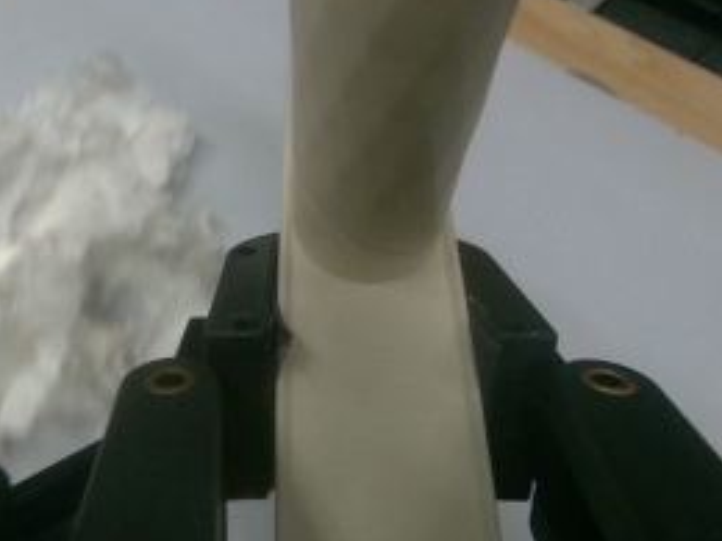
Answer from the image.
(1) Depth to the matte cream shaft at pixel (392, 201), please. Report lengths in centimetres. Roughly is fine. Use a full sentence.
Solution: From where the picture was taken, the matte cream shaft at pixel (392, 201) is about 8 cm away.
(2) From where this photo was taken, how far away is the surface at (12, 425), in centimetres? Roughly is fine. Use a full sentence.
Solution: The range from the camera to the surface at (12, 425) is 14 cm.
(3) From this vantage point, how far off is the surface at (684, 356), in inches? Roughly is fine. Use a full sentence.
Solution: In this image, the depth of the surface at (684, 356) is roughly 9 in.
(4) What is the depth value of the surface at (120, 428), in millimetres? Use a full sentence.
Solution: Seen from the camera, the surface at (120, 428) lies at a depth of 63 mm.
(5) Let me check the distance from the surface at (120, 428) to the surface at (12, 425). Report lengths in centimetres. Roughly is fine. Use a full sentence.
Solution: The distance separating the surface at (120, 428) and the surface at (12, 425) is roughly 10 cm.
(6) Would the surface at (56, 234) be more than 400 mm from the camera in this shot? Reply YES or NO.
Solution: NO.
